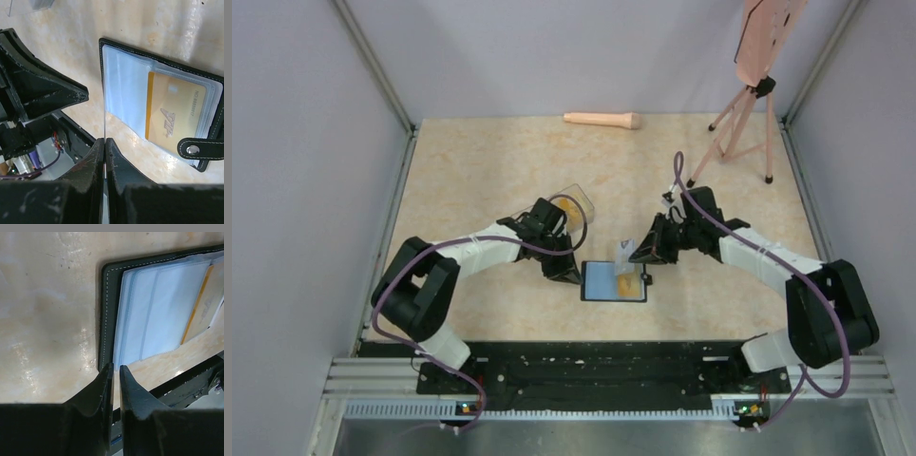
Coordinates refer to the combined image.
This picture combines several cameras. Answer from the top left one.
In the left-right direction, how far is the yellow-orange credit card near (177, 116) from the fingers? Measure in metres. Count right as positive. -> 0.065
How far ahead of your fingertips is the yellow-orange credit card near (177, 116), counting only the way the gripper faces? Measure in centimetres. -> 3.8
